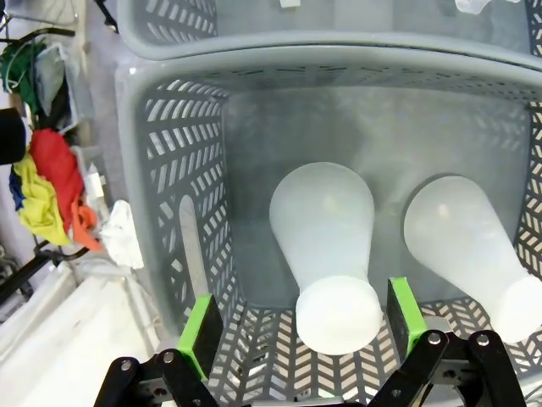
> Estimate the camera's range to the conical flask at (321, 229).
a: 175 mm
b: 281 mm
a
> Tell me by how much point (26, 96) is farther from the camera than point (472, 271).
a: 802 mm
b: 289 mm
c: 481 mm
a
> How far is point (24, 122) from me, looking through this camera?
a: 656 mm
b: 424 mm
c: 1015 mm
c
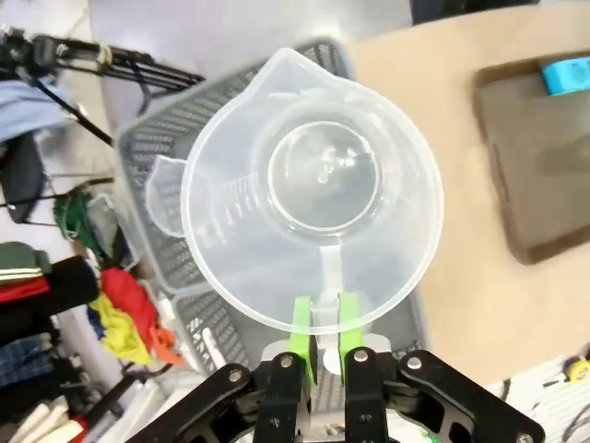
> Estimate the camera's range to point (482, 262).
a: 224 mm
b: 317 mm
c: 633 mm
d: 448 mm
d
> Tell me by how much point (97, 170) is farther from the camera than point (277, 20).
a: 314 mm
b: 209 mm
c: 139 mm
a
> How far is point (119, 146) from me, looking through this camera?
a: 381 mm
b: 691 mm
a
